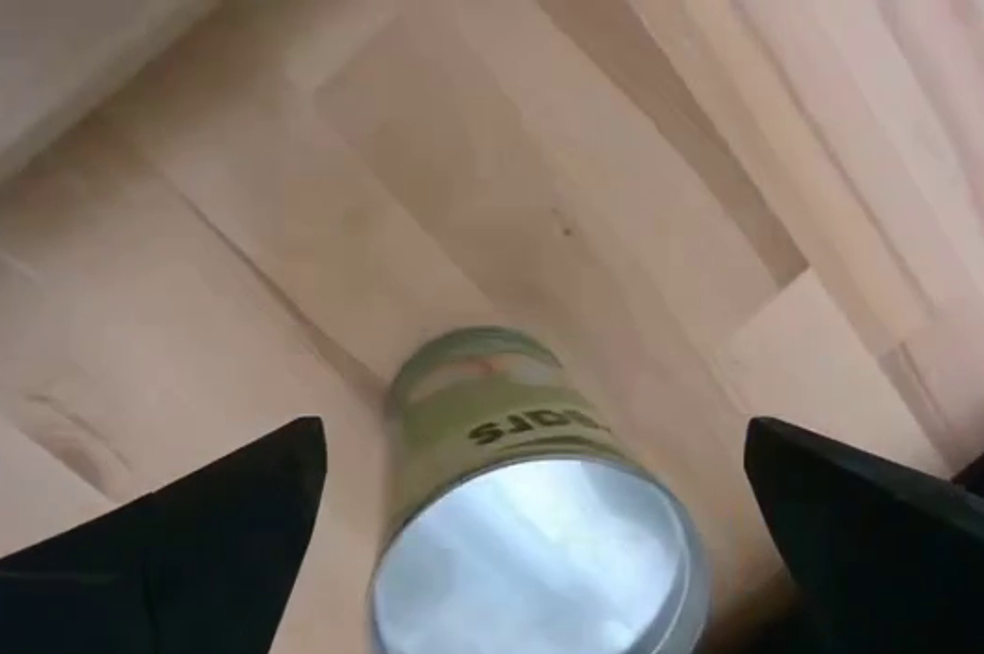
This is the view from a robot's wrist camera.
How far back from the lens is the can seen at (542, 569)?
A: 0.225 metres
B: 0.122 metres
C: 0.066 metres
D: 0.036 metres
B
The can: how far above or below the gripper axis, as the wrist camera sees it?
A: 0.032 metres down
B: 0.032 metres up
A
